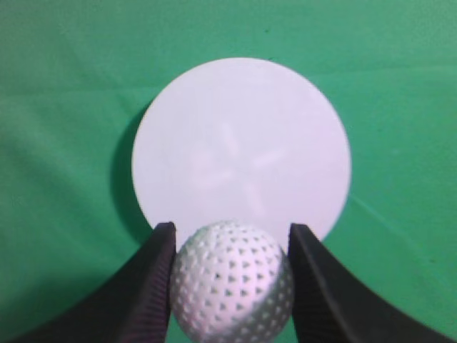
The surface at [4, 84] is 0.0 cm above the table.
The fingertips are 8.4 cm off the table.
